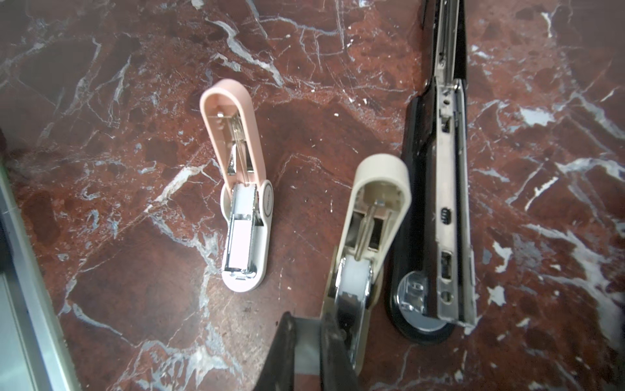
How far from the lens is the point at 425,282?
109 millimetres

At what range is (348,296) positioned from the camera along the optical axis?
116mm

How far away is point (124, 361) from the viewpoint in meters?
0.137

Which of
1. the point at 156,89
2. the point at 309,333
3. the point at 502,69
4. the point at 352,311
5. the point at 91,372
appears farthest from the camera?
the point at 156,89

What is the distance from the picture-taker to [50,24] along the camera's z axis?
0.857 feet

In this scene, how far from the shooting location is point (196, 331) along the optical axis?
0.452 feet

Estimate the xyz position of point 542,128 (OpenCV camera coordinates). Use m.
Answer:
(0.168, -0.045, 0.155)

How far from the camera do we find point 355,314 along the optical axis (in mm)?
115

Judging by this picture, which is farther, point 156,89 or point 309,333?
point 156,89

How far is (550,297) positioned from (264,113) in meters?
0.218

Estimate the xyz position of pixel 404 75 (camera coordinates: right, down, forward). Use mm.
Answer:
(83, -94, 182)

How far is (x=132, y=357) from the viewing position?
5.40 inches

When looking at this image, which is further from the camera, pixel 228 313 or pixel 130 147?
pixel 130 147

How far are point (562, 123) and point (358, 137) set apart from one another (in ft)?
0.462

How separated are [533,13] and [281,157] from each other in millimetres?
244

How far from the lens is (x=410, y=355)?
12.2 centimetres

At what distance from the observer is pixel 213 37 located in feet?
0.729

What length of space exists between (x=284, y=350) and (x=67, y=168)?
9.54 inches

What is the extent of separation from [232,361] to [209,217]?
0.287ft

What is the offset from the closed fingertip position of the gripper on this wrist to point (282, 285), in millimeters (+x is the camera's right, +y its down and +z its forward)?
(-13, 2, 46)

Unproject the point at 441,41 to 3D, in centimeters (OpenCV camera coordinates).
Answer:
(9.7, -10.2, 15.5)

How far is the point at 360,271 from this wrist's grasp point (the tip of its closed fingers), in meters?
0.040

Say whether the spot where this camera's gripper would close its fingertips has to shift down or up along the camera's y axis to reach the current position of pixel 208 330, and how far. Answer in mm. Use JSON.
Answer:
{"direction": "down", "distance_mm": 27}

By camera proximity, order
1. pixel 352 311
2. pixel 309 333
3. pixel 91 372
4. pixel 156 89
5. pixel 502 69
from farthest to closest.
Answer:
pixel 156 89, pixel 502 69, pixel 91 372, pixel 352 311, pixel 309 333

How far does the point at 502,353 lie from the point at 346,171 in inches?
5.09

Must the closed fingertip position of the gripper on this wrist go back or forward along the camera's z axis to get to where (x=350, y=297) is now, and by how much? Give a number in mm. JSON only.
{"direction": "forward", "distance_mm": 21}

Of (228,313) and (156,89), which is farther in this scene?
(156,89)
